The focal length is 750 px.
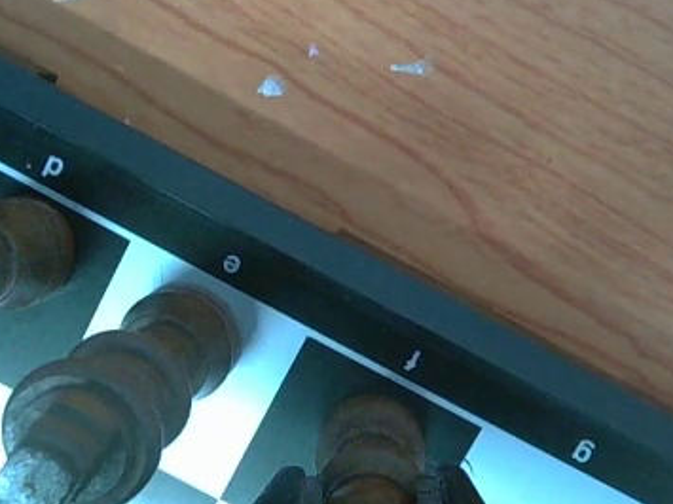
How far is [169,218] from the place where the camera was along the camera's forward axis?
0.383ft

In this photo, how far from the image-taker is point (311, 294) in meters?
0.117

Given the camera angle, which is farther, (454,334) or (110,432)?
(454,334)

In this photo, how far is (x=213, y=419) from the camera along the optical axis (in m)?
0.121

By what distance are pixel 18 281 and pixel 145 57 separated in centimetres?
4.7

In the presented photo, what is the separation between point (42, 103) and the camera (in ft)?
0.382

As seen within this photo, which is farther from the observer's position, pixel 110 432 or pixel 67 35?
pixel 67 35

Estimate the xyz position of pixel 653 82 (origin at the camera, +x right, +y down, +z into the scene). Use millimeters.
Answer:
(54, -29, 124)

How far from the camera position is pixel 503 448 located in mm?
118

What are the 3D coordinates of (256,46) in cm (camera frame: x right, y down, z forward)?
(-1.4, -3.6, 12.9)

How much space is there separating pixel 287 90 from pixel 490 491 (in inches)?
2.97

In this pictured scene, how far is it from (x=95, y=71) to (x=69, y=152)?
0.022m

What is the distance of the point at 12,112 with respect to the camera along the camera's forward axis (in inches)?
4.60

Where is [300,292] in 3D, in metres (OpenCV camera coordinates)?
(-0.006, 0.006, 0.117)

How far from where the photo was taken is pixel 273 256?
0.116 m

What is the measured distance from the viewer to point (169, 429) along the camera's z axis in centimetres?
8.6

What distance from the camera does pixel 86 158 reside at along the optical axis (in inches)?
4.59

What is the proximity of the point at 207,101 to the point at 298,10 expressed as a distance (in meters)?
0.022

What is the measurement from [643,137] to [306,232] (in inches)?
2.39
